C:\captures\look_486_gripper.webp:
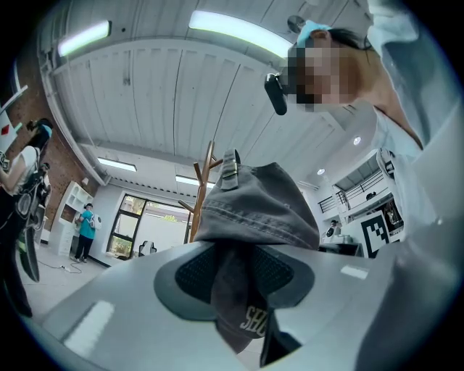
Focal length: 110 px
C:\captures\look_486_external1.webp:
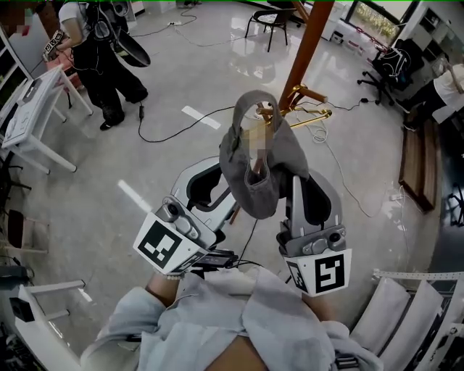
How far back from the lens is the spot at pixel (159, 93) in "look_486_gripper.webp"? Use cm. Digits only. 112.3
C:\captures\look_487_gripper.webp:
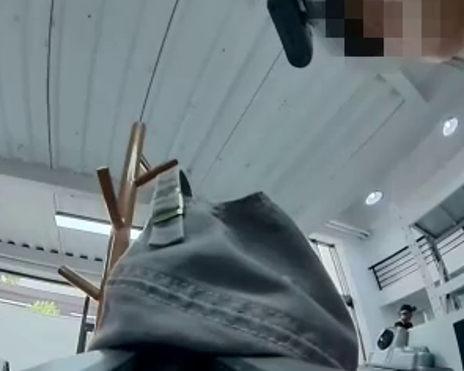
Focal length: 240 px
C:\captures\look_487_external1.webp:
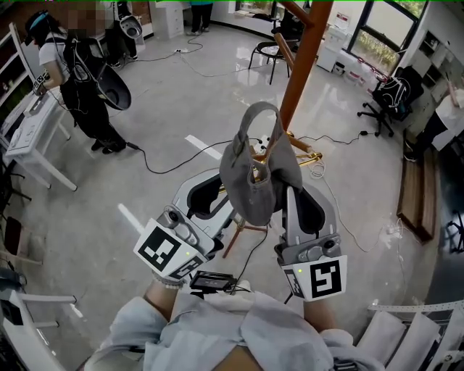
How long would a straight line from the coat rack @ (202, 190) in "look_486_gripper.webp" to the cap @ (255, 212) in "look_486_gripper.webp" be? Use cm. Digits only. 33.6
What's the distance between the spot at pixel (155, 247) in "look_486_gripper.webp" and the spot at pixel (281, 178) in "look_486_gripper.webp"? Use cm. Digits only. 420.8
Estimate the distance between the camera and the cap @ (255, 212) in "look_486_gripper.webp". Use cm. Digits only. 10.5
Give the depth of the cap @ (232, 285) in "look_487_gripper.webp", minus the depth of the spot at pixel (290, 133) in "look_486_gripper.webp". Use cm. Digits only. -156.8
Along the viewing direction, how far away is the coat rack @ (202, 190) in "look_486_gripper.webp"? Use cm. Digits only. 41.3
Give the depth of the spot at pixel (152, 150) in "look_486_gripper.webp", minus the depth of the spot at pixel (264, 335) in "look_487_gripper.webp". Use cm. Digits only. 190.6
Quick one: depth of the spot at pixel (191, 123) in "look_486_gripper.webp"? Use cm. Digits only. 158.3
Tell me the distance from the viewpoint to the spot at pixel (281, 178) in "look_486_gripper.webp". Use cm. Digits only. 12.4
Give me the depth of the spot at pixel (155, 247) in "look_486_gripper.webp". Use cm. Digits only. 282.6
